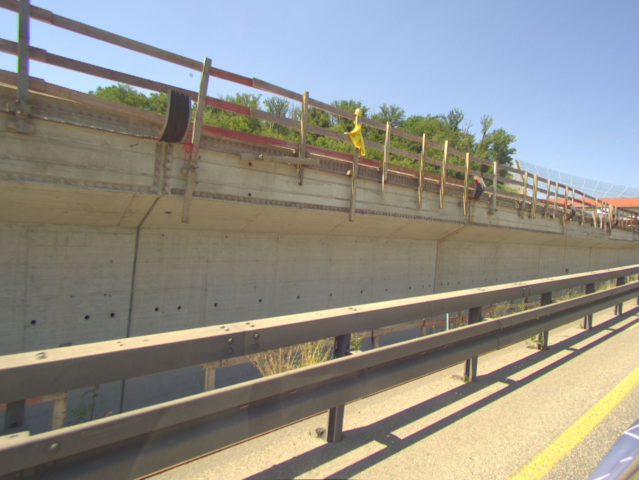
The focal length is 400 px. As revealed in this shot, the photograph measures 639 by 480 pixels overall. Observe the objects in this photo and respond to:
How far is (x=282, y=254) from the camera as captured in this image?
371 inches

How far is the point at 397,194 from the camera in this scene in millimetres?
10567

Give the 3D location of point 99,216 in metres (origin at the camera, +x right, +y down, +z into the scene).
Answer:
(-3.66, -0.37, 6.58)

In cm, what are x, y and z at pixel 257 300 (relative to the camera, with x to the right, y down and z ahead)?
(-140, 132, 902)

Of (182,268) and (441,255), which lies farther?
(441,255)

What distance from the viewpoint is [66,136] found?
557 centimetres

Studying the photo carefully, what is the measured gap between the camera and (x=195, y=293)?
8005 millimetres

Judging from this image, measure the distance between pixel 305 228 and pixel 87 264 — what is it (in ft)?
15.3

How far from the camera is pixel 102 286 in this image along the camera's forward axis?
6887 millimetres

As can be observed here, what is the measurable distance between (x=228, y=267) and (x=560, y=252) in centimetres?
2088

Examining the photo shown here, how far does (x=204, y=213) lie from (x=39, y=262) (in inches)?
107

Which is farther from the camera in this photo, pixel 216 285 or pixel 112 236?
pixel 216 285

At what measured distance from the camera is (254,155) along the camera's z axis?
736 cm

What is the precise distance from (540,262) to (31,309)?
21241 millimetres

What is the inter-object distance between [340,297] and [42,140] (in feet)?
24.4

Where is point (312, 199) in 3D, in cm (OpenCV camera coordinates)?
(-15, -85, 862)

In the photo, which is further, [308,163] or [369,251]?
[369,251]

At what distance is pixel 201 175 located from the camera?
6.92 metres

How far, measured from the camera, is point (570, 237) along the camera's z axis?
848 inches

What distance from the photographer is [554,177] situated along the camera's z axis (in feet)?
57.9

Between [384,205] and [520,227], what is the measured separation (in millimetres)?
8685

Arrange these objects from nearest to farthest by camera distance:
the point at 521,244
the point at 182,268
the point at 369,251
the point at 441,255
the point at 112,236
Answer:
the point at 112,236
the point at 182,268
the point at 369,251
the point at 441,255
the point at 521,244

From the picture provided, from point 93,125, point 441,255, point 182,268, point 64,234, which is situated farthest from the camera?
point 441,255
